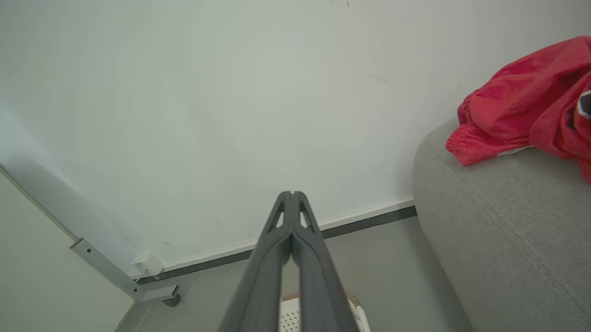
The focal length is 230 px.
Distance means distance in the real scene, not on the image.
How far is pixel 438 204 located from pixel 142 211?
2.945 ft

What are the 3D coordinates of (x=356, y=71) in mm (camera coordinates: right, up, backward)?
(139, 257, -507)

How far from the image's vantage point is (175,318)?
787 millimetres

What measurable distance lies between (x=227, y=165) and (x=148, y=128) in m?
0.241

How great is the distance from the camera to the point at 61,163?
72.9 centimetres

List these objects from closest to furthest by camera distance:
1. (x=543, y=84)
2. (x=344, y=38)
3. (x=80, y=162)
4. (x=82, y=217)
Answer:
(x=543, y=84) → (x=344, y=38) → (x=80, y=162) → (x=82, y=217)

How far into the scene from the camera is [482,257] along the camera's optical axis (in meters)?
0.256

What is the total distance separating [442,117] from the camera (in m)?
0.540

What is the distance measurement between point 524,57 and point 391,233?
51.9 centimetres

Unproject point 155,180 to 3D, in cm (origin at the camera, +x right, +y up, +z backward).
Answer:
(-45.1, 1.3, -72.5)

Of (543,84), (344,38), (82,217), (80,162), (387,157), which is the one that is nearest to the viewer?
(543,84)

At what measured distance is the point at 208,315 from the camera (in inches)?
29.02

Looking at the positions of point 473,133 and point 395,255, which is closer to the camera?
point 473,133

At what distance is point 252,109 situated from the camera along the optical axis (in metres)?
0.576

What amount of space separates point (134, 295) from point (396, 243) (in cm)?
93.6

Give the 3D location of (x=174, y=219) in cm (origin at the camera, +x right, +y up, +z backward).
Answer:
(-43.3, -12.3, -80.6)

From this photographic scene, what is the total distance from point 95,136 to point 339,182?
2.433 ft

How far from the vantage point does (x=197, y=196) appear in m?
0.743

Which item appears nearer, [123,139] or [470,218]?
[470,218]

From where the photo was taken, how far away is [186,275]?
3.132 ft

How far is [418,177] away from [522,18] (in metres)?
0.388

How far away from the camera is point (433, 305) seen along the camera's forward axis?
0.485m

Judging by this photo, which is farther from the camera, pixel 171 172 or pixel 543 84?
pixel 171 172
